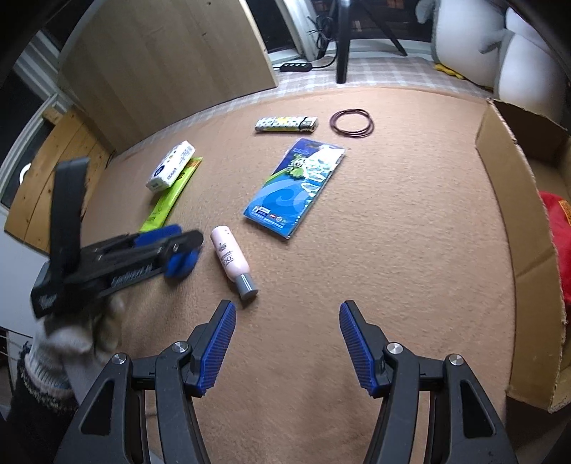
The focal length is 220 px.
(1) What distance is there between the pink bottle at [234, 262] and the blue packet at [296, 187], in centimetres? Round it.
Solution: approx. 9 centimetres
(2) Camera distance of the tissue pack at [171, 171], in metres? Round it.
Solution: approx. 0.26 metres
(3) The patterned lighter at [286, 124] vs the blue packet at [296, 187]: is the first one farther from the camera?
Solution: yes
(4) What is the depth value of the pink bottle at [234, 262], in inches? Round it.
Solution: approx. 7 inches
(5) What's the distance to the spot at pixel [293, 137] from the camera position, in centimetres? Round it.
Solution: approx. 24 centimetres
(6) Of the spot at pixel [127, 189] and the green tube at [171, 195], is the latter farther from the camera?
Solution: no
